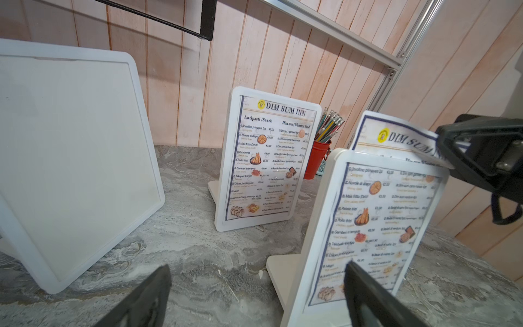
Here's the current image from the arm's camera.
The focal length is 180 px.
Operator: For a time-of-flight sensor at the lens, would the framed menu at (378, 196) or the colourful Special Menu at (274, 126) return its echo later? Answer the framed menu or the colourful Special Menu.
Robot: the colourful Special Menu
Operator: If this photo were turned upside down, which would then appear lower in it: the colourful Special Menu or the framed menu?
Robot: the colourful Special Menu
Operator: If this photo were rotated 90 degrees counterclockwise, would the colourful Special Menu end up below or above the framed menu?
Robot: below
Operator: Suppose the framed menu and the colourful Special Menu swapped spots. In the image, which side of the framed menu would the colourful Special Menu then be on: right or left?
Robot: right
